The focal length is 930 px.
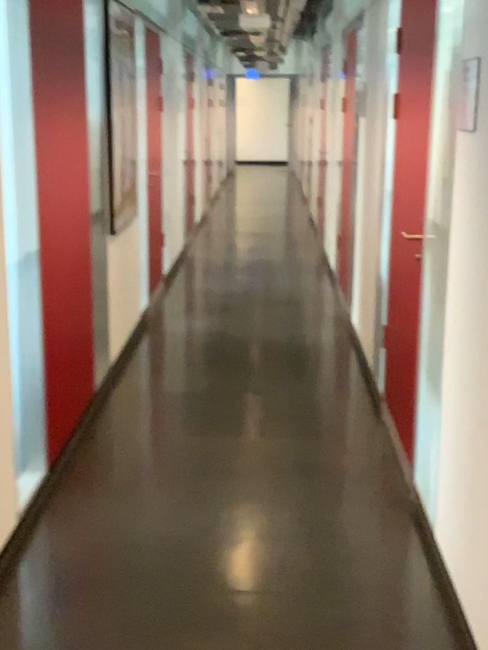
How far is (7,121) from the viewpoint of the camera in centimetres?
333

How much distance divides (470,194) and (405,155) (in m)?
1.02

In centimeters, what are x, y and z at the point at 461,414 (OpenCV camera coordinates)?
(64, 26, 277)

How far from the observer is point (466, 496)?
106 inches

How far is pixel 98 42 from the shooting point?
191 inches

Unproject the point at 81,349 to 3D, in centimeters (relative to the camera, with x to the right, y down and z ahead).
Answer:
(-78, 12, 441)

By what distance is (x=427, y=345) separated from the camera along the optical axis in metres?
3.71

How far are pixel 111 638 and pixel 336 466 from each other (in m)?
1.60

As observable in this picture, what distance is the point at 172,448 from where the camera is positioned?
14.0ft

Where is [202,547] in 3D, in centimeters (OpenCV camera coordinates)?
(-15, 80, 335)

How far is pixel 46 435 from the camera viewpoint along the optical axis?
3.88m

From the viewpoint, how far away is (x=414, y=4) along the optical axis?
3501mm

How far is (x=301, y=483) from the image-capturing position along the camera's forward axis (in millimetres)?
3945

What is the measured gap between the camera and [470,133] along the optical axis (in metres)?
2.71

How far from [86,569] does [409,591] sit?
1088mm
